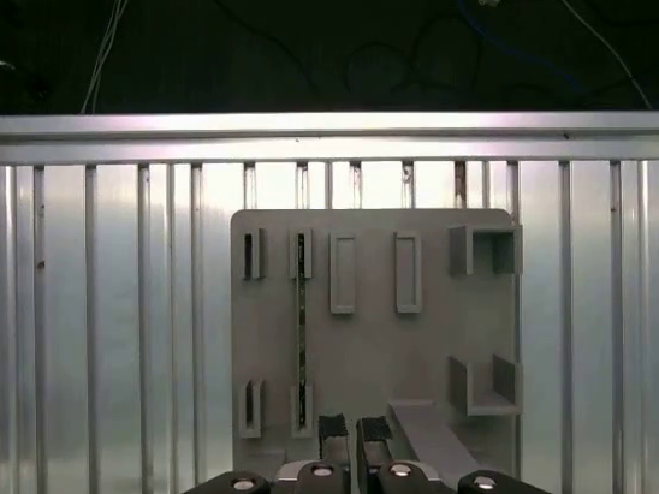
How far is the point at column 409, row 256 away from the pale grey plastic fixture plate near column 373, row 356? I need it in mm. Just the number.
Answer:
77
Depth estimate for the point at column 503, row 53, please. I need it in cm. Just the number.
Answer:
119.1
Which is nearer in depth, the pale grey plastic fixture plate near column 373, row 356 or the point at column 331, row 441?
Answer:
point at column 331, row 441
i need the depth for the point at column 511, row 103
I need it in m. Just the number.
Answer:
1.190
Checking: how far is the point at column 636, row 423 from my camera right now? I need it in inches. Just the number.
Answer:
14.1
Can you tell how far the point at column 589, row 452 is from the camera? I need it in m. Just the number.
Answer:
0.357
